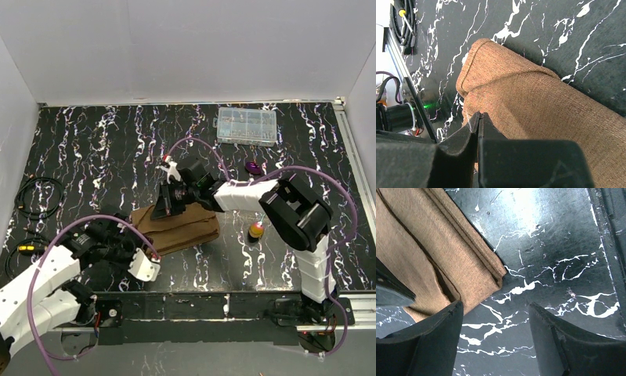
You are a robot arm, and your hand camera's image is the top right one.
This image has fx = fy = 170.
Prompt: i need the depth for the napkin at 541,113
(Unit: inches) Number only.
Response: 5.5

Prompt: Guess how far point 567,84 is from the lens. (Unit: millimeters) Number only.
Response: 127

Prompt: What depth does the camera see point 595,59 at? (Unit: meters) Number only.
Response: 0.120

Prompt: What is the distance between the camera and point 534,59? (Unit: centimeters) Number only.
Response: 15.3

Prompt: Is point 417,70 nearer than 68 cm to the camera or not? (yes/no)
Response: yes

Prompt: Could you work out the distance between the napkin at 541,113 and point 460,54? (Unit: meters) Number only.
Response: 0.146

